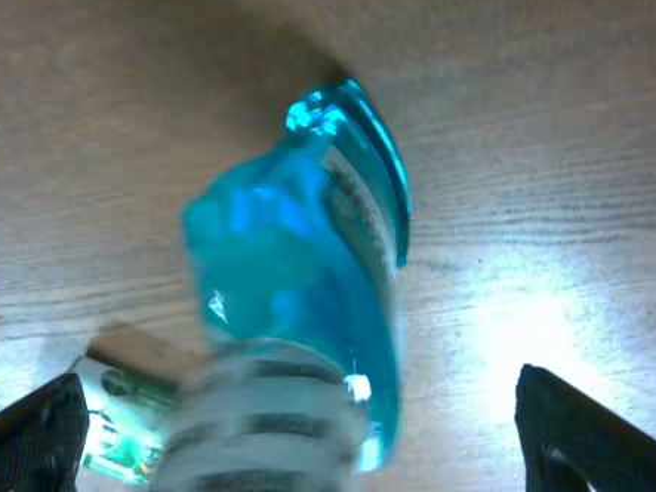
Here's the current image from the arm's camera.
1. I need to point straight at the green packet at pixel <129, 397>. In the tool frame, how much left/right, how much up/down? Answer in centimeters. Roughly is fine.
Left: 8 centimetres, down: 12 centimetres
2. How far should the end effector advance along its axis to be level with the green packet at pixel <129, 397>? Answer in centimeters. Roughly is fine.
12 centimetres
